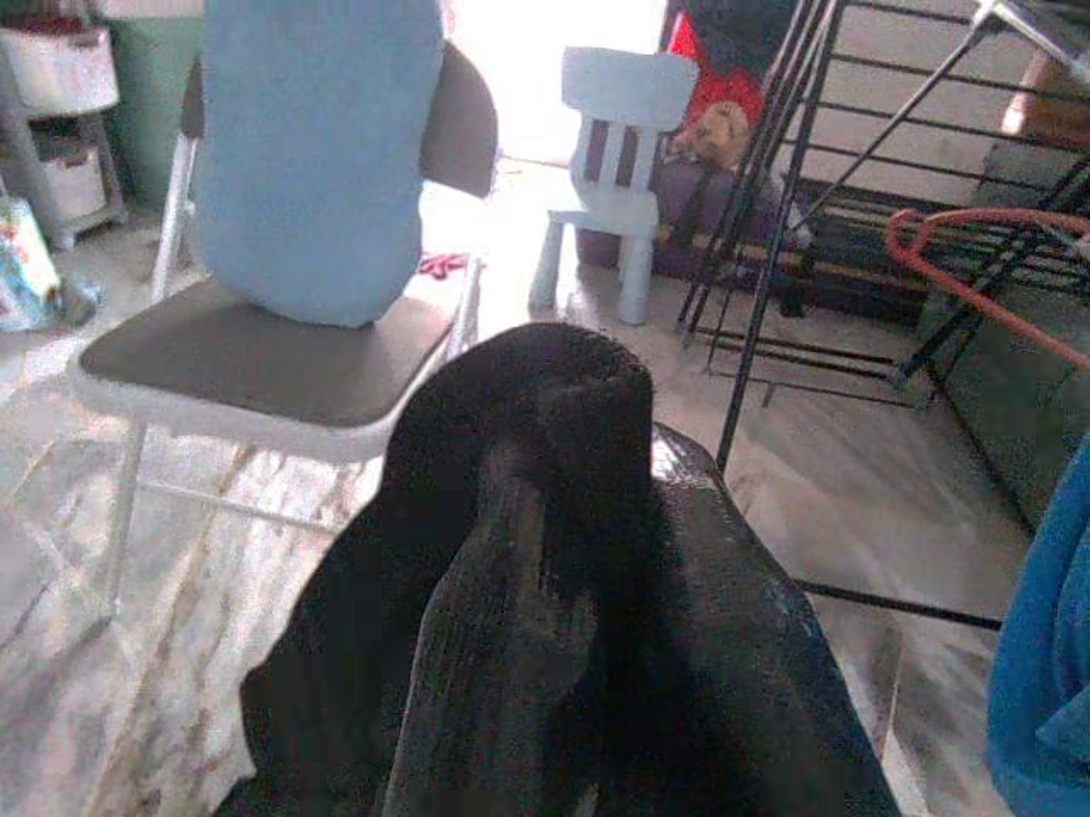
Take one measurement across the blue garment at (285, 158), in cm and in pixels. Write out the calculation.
Physical span ≈ 26.5 cm
Edge pixels: (201, 155), (418, 164)
Span in the image = √((418 - 201)² + (164 - 155)²) = 217 px
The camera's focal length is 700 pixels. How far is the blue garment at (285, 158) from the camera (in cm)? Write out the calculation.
Depth = focal length · physical span / span in the image = 700 · 26.5 / 217 = 85.5 cm
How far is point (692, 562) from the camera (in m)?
0.064
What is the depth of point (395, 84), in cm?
80.6
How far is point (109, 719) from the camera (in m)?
0.863
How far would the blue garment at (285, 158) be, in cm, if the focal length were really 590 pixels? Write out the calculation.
Depth = focal length · physical span / span in the image = 590 · 26.5 / 217 = 72.1 cm
